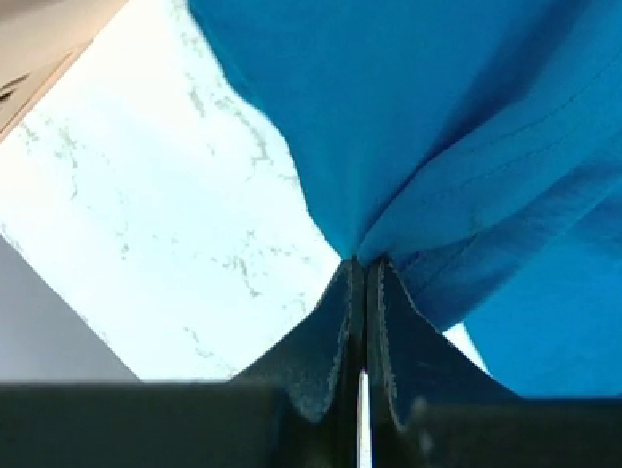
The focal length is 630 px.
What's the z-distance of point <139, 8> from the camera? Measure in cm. About 23.6 centimeters.
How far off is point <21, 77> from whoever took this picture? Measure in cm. About 24.9 centimeters.
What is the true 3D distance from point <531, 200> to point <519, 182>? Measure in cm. About 0.9 centimeters.
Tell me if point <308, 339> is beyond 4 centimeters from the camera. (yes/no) Yes.
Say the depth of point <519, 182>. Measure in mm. About 156 millimeters.
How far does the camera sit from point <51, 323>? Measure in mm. About 461 millimeters.
